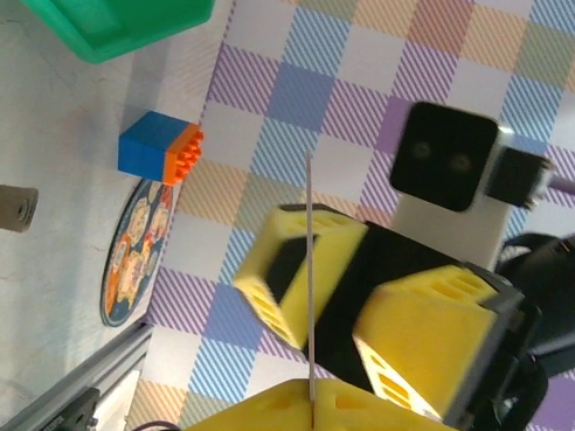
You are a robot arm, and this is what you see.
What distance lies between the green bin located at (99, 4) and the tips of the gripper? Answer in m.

0.192 m

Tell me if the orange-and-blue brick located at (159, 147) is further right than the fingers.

no

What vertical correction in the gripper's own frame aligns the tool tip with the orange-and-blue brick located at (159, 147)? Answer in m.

down by 0.029 m

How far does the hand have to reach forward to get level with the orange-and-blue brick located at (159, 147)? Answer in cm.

29.2 cm

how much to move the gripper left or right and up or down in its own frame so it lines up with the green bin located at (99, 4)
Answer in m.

left by 0.090 m; up by 0.074 m

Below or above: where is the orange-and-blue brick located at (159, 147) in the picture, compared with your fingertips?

above

